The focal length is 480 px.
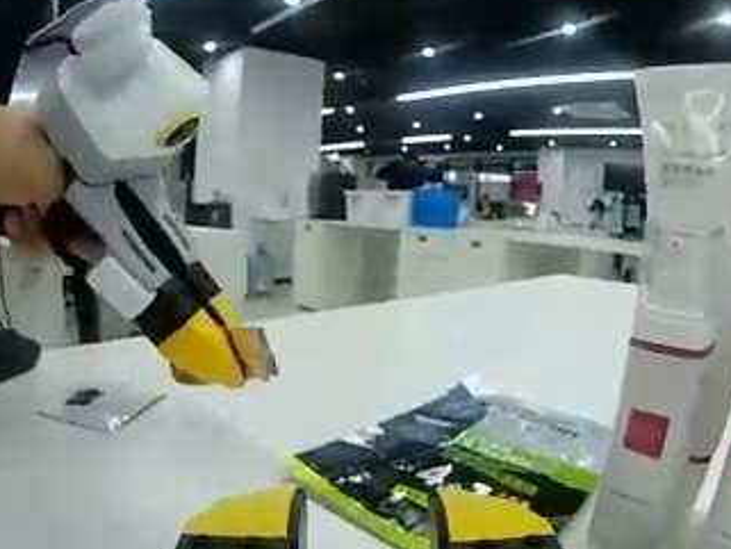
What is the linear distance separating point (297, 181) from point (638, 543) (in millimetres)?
5005

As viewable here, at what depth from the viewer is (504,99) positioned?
16.821ft

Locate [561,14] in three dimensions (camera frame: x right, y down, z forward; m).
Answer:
(1.700, -2.270, 3.512)

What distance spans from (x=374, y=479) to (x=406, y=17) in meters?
4.635

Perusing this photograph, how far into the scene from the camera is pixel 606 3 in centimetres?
311.4

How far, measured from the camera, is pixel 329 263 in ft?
12.018

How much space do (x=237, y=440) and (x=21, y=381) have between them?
18.8 centimetres

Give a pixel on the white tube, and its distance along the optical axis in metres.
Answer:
[682,306], 0.132 metres

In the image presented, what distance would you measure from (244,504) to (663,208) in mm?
171

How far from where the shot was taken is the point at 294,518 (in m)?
0.093

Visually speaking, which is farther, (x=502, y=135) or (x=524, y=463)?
(x=502, y=135)

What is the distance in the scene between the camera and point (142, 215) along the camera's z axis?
247mm

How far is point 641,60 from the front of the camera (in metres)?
3.820

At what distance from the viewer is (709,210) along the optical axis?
14.1cm

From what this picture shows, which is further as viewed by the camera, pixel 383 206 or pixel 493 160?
pixel 493 160

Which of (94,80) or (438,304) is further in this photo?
(438,304)

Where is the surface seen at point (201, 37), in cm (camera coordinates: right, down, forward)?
(-171.9, -249.5, 442.2)

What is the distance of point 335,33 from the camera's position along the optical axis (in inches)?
176.22
